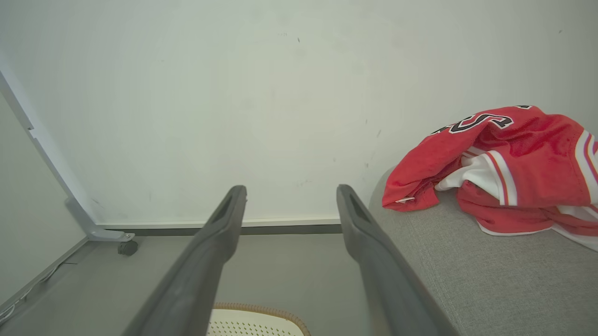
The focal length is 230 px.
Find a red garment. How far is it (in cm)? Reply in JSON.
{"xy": [514, 155], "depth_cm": 24.2}
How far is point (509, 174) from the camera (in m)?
0.234
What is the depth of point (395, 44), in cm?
48.2
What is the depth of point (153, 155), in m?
0.705
